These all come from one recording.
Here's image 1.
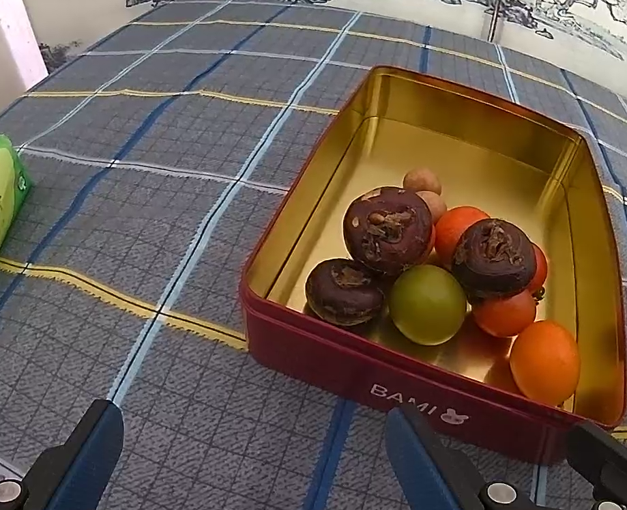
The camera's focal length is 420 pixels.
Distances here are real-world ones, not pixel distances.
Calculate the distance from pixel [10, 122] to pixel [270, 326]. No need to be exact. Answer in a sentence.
That's roughly 39 centimeters.
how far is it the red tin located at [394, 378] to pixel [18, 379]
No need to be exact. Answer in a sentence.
My estimate is 18 centimeters.
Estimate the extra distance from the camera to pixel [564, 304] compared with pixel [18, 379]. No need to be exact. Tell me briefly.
6 centimeters, approximately.
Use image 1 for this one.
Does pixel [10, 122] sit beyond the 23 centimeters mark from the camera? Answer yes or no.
Yes.
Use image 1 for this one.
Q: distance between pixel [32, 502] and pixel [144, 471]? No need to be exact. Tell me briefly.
approx 11 centimeters
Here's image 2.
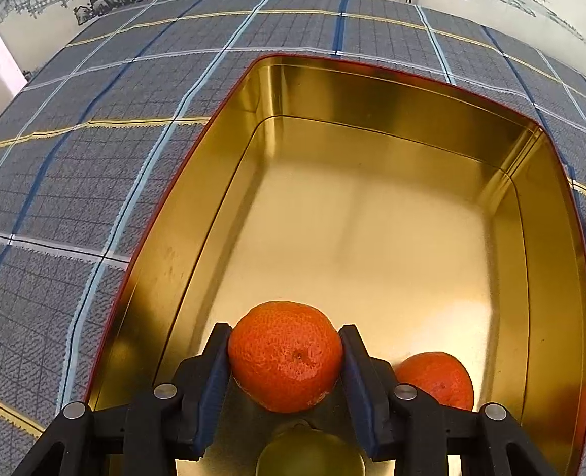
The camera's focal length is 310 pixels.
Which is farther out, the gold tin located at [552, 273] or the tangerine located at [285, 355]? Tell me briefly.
The gold tin, I'd say.
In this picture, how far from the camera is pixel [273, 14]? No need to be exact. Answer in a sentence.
The depth is 30 centimeters.
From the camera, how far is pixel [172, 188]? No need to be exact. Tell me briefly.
About 11 centimeters from the camera.
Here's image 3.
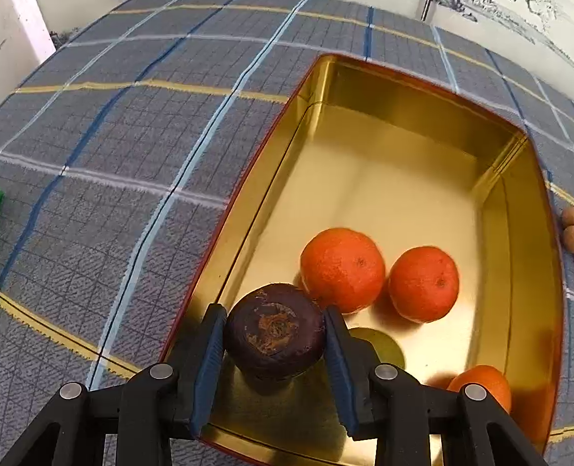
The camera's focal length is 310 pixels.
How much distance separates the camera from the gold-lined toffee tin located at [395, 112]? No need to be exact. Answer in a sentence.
It's about 22 centimeters away.
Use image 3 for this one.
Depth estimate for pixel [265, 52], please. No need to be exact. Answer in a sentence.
That's 28 centimeters.
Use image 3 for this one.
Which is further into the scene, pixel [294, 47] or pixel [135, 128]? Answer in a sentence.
The more distant is pixel [294, 47].
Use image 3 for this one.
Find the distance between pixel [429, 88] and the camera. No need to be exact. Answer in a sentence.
The depth is 19 centimeters.
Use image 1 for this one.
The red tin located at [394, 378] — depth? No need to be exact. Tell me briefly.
Roughly 15 centimeters from the viewpoint.
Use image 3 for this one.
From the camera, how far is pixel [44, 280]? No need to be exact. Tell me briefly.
Estimated at 15 centimeters.
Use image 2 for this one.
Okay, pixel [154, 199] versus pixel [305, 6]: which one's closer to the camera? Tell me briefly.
Looks like pixel [154, 199].
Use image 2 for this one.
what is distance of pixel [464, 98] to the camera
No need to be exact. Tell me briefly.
Estimated at 14 centimeters.
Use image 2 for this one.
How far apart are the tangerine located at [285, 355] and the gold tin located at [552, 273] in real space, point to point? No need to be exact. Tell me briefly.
About 14 centimeters, straight-line.
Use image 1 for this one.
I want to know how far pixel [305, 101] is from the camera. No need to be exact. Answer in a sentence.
It's 35 centimeters away.
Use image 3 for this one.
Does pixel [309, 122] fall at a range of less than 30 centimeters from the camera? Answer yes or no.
Yes.
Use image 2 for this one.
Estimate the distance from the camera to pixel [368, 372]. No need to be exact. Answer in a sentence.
The depth is 8 centimeters.
